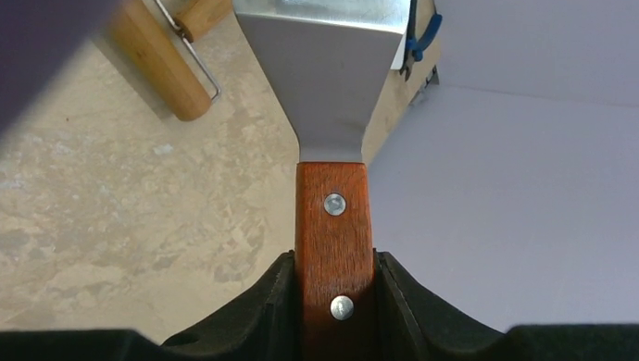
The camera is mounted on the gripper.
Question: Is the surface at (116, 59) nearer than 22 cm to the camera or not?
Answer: no

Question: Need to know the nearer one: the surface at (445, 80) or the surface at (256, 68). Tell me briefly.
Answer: The nearer one is the surface at (256, 68).

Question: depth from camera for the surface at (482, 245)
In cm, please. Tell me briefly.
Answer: The surface at (482, 245) sits about 50.3 cm away.

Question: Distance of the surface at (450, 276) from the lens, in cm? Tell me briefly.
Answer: Maybe 48.9 cm.

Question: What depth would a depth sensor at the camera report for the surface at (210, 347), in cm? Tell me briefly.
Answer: Roughly 6.5 cm from the viewpoint.

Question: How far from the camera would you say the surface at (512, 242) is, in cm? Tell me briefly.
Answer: It's 49.2 cm away.

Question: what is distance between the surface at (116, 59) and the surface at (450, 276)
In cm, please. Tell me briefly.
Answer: It's about 41.7 cm.

